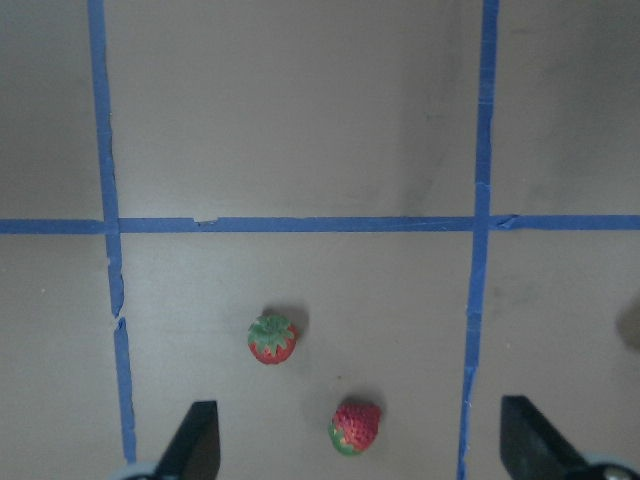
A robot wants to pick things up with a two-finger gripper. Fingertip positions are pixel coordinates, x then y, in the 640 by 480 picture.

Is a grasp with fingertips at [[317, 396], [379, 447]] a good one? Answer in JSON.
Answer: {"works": true}

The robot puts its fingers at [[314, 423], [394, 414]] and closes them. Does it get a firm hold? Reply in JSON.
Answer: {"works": true}

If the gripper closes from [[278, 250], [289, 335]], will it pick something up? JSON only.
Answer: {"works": false, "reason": "finger_hits_object"}

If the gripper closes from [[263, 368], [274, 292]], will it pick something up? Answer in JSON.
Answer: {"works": true}

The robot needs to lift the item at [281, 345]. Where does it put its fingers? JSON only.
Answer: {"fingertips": [[234, 322], [312, 341]]}

